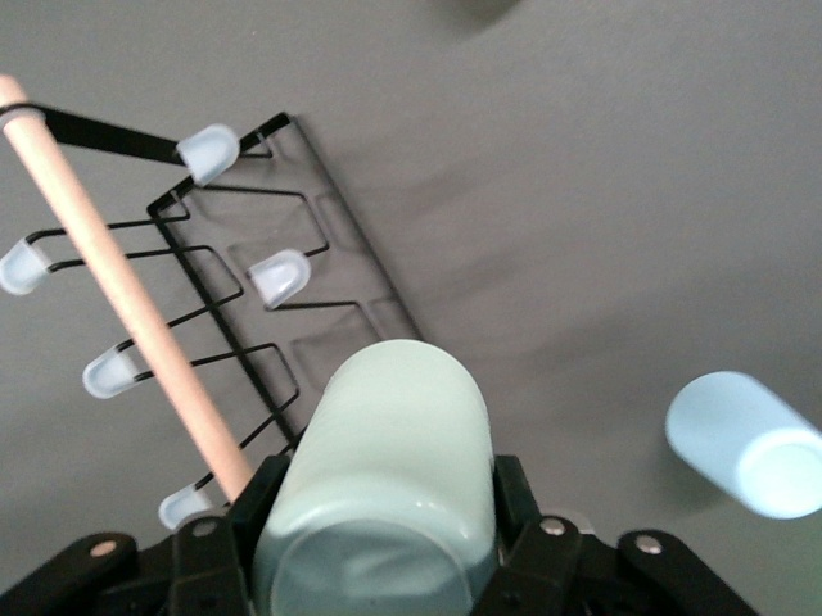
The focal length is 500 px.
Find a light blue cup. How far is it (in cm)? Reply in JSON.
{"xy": [745, 443], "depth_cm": 28.9}
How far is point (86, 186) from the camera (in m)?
0.38
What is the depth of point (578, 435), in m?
0.38
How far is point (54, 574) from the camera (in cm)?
9.9
